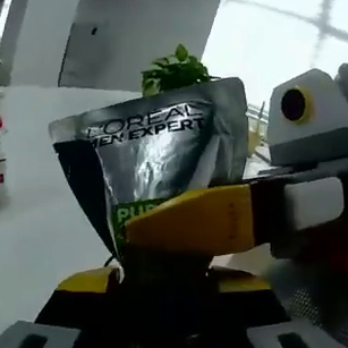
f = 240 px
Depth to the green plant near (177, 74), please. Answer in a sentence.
The distance between the lens and the green plant near (177, 74) is 1048 mm.
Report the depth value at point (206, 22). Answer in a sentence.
Point (206, 22) appears at a camera distance of 2243 mm.
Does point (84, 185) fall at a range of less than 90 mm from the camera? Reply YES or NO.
NO
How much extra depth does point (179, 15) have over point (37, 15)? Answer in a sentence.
From the camera, point (179, 15) is more distant than point (37, 15) by 459 mm.
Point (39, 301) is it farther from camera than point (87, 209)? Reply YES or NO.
YES
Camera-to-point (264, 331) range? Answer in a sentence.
By my estimate, point (264, 331) is 58 mm from the camera.
